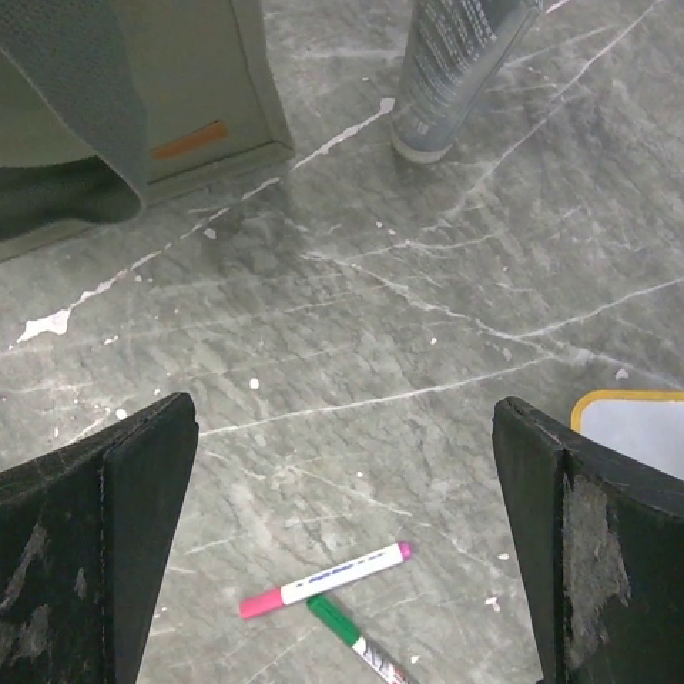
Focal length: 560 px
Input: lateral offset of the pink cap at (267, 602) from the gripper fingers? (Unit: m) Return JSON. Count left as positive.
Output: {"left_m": 0.064}
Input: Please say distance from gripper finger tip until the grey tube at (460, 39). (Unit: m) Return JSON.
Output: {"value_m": 0.208}
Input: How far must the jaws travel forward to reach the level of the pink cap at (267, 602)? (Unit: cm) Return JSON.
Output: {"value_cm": 2.0}
